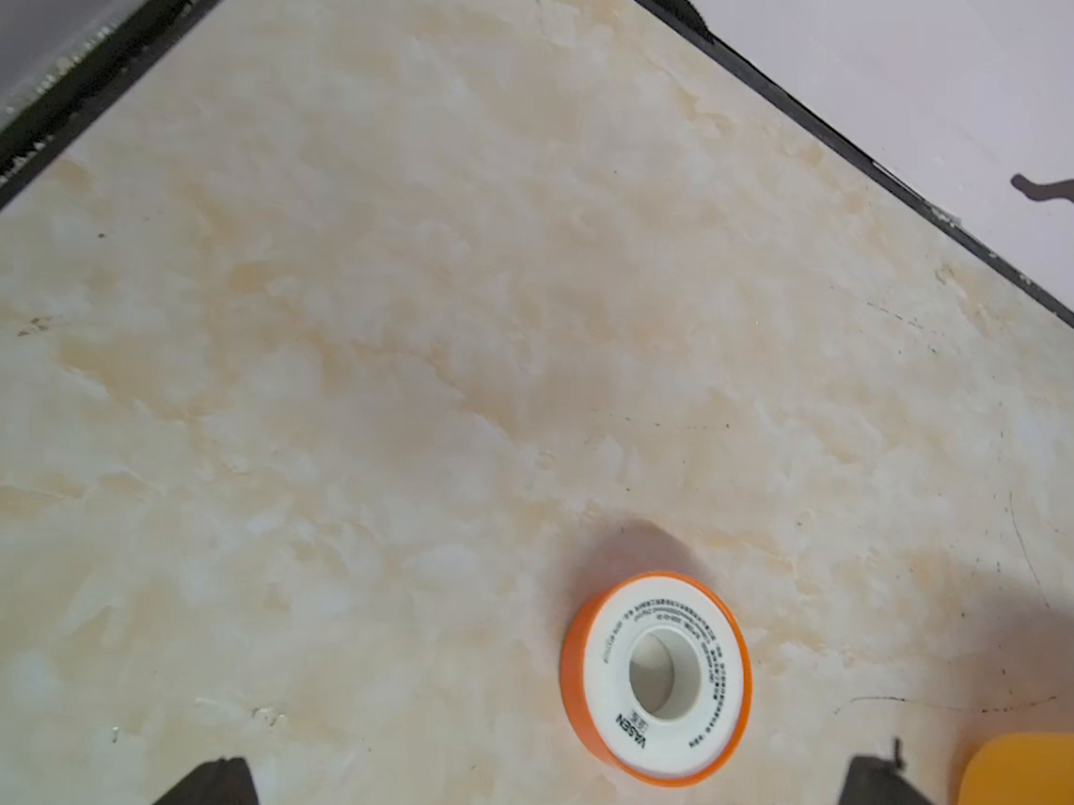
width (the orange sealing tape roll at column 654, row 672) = 7.7 cm
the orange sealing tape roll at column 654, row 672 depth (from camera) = 26.1 cm
